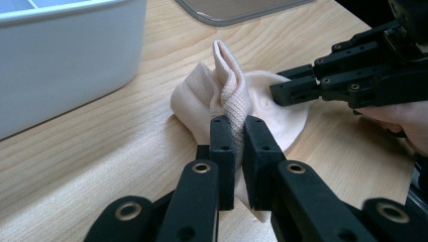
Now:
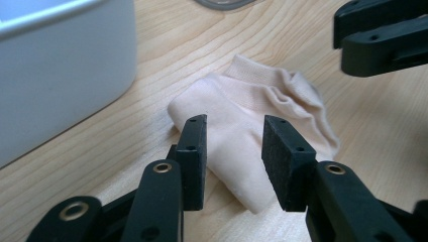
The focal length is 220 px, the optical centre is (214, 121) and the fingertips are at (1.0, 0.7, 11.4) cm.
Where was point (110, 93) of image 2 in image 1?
[115, 82]
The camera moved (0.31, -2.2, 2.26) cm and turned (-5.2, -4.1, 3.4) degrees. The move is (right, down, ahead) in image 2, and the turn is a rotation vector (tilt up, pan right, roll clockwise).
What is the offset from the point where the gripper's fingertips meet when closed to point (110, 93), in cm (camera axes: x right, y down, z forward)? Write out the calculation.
In image 1: (115, 82)
Lens distortion: small
With the camera's turn undone = (115, 82) rotated by (5.2, 4.1, -3.4) degrees = (129, 68)
Shift in y = 68 - 93 = -25 px
Pixels from centre = 68 - 121 = -53 px
Depth = (focal length × move down - pixels from centre × move ahead) / shift = (220 × (-2.2) - (-53) × 2.26) / (-25) = (-484 - (-119.78)) / (-25) = -364.22 / (-25) = 14.6 cm
Right of the camera = (x - centre x) × depth / focal length = (110 - 214) × 14.6 / 220 = -6.9 cm
Down from the camera = (y - centre y) × depth / focal length = (93 - 121) × 14.6 / 220 = -1.9 cm
From the fingertips = (right, down, depth) - fingertips = (-6.9, -1.9, 14.6) - (1.0, 0.7, 11.4) = (-7.9, -2.6, 3.2) cm
Between the fingers? no
